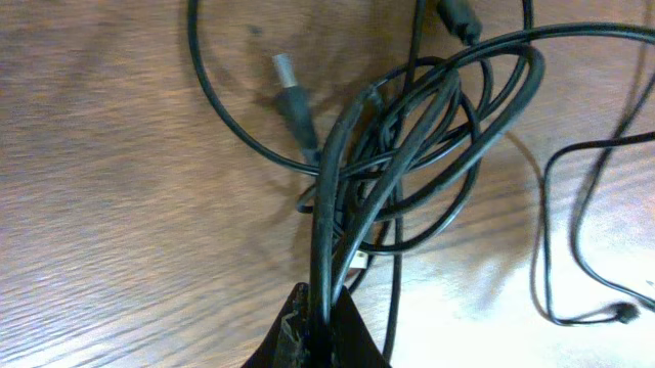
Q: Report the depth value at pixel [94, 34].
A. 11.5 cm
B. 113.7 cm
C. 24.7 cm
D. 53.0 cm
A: A
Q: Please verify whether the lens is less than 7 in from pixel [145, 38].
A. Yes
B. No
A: A
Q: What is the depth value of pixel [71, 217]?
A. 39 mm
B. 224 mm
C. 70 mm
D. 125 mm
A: D
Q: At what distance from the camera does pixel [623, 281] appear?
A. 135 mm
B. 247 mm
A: B
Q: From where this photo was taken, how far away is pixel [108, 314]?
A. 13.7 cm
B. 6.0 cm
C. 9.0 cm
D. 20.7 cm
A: A
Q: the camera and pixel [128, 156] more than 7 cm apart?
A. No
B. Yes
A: B
